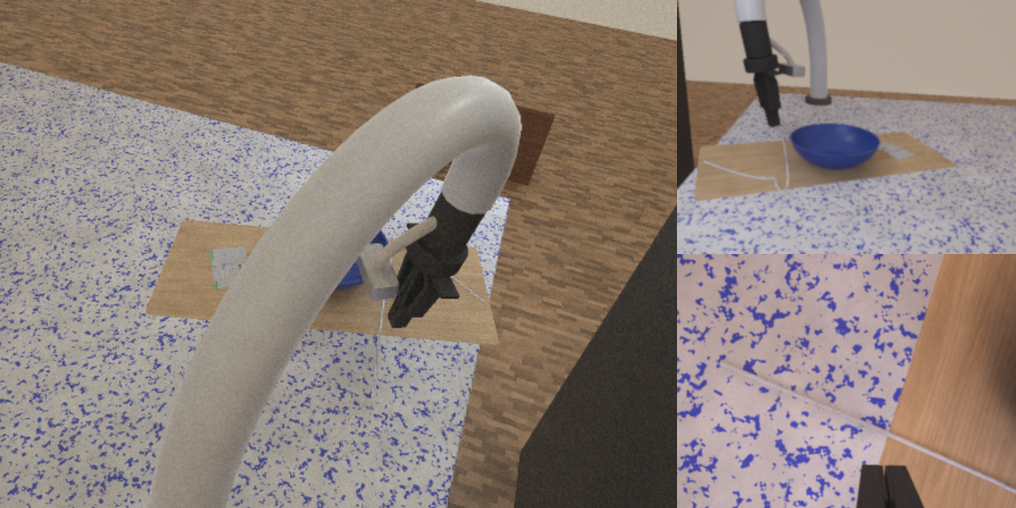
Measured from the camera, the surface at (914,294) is 138 mm away.
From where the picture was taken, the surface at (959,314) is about 137 mm away.
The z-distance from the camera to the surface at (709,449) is 139 mm.
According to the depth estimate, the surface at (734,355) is 139 mm from the camera.
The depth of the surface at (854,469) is 138 mm.
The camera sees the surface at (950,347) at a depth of 137 mm.
